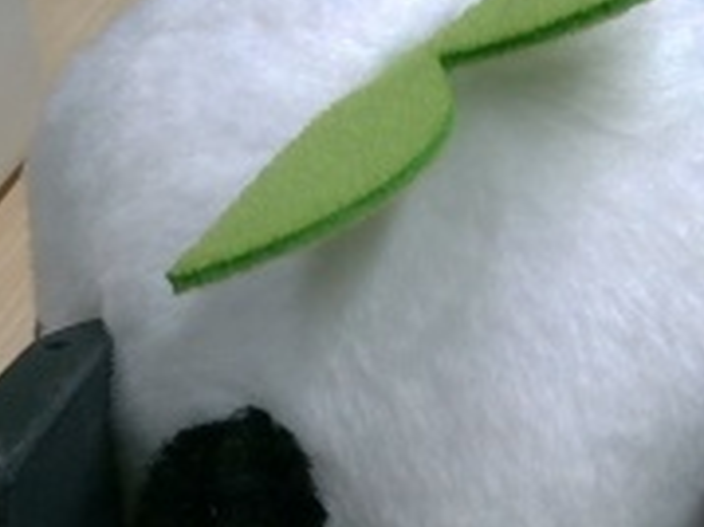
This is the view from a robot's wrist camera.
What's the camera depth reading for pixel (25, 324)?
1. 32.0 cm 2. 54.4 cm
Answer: 1
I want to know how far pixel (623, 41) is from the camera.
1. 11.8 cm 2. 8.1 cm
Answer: 2
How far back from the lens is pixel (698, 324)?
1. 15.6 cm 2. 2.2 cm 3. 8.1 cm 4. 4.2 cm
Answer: 3
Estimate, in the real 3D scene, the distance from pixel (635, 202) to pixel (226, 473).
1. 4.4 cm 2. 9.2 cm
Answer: 1
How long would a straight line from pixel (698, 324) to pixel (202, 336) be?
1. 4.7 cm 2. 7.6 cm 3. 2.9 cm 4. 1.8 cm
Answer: 1
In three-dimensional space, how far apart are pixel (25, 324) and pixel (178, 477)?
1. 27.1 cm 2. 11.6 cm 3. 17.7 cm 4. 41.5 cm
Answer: 1
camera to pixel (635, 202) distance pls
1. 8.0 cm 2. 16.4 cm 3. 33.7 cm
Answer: 1
